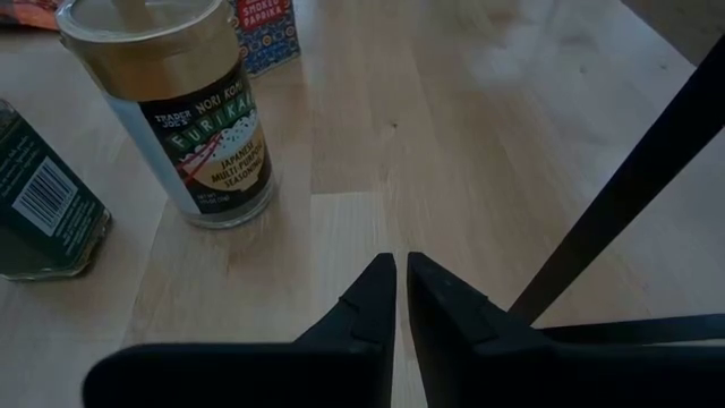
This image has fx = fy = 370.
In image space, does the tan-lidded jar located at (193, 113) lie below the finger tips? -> No
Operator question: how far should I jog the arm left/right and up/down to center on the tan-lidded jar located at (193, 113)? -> Left: 84mm; up: 37mm
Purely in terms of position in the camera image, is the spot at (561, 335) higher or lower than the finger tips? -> Lower
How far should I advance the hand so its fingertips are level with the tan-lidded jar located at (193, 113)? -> 64mm
